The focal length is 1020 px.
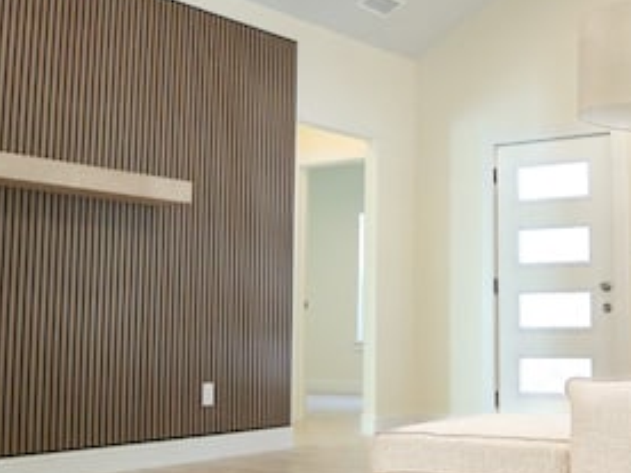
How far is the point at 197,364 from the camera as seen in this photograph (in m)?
6.14

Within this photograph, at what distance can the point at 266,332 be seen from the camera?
6.60 meters

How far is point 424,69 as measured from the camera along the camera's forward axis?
314 inches

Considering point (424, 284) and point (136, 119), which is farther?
point (424, 284)

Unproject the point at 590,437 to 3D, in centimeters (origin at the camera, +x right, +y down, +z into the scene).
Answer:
(66, 49, 242)

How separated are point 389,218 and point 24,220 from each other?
3098 mm

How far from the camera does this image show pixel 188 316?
6100 mm

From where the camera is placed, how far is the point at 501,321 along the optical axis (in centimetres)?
745

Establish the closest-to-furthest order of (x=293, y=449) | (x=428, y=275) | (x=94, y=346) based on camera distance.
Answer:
1. (x=94, y=346)
2. (x=293, y=449)
3. (x=428, y=275)

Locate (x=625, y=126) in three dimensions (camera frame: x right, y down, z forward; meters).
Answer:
(0.99, -0.35, 3.14)

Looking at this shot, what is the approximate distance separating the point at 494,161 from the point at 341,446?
241 cm

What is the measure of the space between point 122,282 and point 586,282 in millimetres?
3200

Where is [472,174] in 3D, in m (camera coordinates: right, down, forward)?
(1.19, -0.47, 7.64)

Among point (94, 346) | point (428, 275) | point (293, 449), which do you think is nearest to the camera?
point (94, 346)

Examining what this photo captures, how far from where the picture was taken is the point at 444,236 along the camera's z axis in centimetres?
773

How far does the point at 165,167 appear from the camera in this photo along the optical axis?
5984 millimetres

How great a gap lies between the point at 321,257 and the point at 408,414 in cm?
445

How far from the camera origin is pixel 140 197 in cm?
550

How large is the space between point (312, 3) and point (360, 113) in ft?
3.22

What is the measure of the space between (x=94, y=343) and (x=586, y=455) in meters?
3.63

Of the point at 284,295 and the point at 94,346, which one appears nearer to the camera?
the point at 94,346

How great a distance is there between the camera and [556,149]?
7.24 m

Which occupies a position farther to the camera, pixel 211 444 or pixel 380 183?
pixel 380 183
